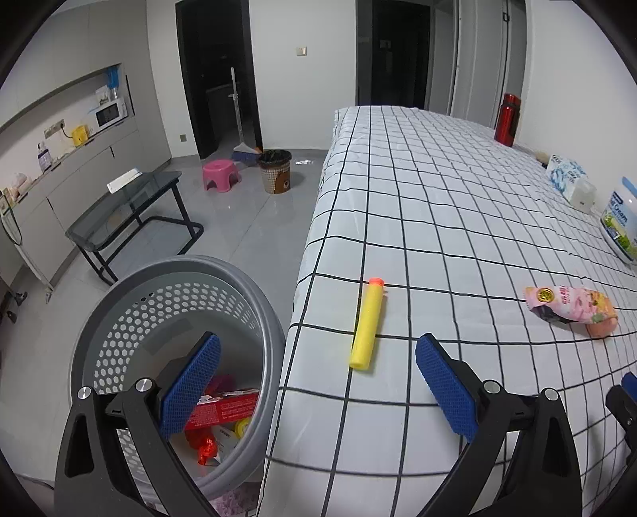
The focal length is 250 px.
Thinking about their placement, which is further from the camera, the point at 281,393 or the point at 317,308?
the point at 317,308

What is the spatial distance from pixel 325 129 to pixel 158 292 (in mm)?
2193

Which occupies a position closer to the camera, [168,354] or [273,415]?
[273,415]

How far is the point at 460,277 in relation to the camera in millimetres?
194

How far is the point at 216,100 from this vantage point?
7.364 ft

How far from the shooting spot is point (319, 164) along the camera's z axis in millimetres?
2040

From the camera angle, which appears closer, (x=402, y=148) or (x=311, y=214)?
(x=402, y=148)

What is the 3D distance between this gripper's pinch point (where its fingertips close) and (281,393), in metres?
0.050

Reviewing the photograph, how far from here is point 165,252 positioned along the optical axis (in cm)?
131.9

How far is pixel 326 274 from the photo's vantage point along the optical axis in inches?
7.81

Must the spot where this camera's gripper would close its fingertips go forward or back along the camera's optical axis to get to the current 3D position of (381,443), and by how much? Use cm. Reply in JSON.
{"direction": "back", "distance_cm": 2.0}

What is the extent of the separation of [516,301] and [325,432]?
19.7 centimetres

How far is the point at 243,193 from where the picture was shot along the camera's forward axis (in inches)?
69.09

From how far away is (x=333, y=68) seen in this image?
153.4 centimetres

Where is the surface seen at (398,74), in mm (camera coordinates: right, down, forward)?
(1073, -2615, 2436)

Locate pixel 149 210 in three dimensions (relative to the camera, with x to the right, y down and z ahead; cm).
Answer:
(-143.7, -47.0, 167.0)

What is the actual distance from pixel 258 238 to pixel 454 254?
4.219 ft

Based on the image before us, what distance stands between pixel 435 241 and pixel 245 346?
29.2cm

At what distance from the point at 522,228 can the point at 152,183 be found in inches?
61.13

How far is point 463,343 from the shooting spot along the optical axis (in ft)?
0.495

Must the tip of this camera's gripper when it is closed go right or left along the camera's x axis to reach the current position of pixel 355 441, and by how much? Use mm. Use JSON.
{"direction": "right", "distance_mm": 21}

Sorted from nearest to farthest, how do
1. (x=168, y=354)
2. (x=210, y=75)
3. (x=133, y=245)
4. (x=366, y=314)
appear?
(x=366, y=314)
(x=168, y=354)
(x=133, y=245)
(x=210, y=75)

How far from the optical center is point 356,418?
0.123 m

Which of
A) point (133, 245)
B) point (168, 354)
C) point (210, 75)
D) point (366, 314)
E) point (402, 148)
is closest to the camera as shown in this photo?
point (366, 314)

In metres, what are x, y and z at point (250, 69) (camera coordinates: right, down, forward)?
(-0.623, -1.772, 1.598)

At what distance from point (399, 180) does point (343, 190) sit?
0.089 m

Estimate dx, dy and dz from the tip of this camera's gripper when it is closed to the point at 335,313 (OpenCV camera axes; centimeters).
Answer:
(1.2, -0.1, 4.3)
